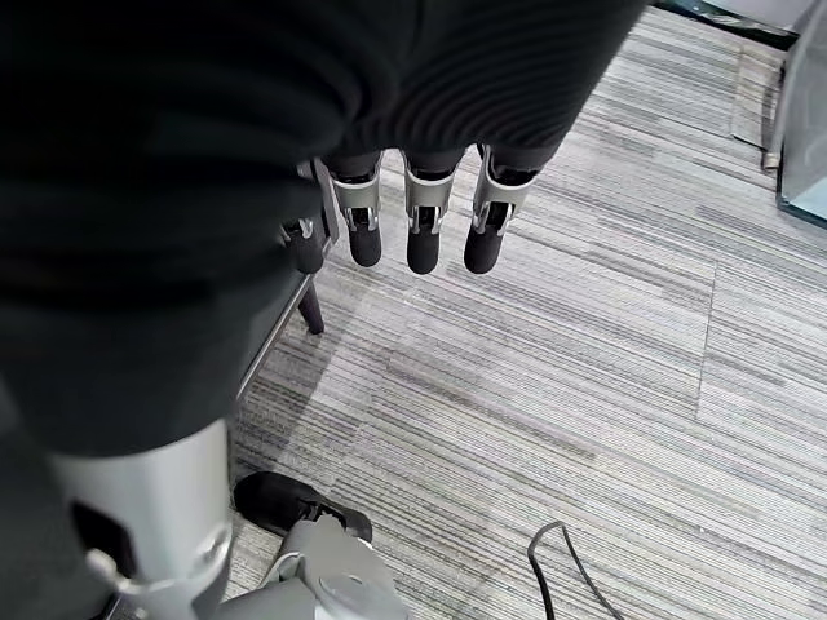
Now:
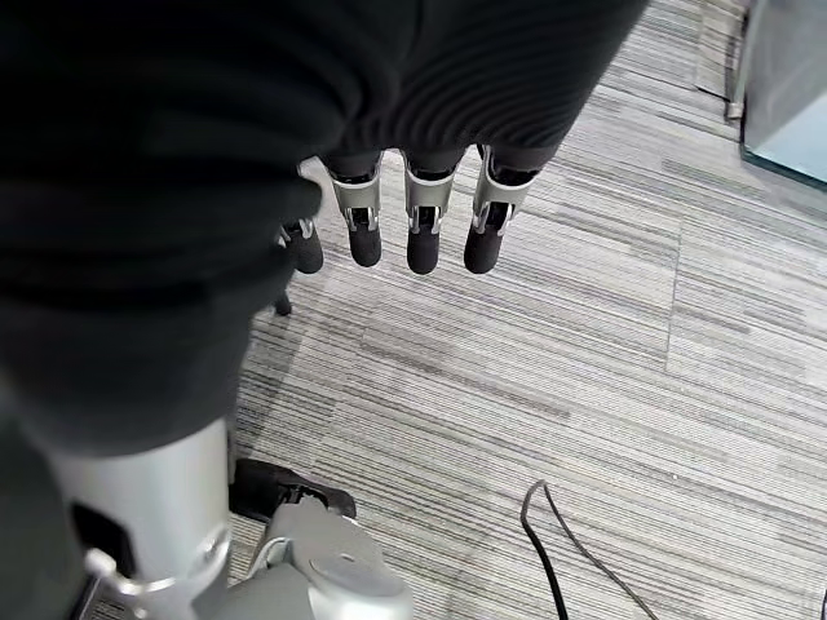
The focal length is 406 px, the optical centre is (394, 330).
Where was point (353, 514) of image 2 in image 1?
[369, 538]
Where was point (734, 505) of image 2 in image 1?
[764, 566]
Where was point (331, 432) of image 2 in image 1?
[353, 452]
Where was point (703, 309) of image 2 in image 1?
[737, 358]
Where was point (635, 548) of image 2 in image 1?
[657, 602]
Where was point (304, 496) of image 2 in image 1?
[323, 514]
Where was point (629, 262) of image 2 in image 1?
[661, 305]
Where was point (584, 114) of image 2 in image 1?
[620, 158]
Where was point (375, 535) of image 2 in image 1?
[389, 561]
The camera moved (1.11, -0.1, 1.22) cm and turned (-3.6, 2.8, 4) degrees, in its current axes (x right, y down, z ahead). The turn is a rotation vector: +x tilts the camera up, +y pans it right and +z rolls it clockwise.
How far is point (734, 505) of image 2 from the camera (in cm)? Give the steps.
Match in image 1: (764, 566)
Lens distortion: small
With the camera's turn undone = (764, 566) rotated by (3.6, -2.8, -4) degrees = (732, 501)
Shift in y = 501 - 505 = -4 px, too small to triangulate
Depth by eye ≈ 55.4 cm
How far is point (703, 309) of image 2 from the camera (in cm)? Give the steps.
Match in image 1: (737, 358)
Lens distortion: small
With the camera's turn undone = (737, 358) rotated by (3.6, -2.8, -4) degrees = (704, 310)
Shift in x = 704 - 703 = 1 px, too small to triangulate
Depth by eye ≈ 65.0 cm
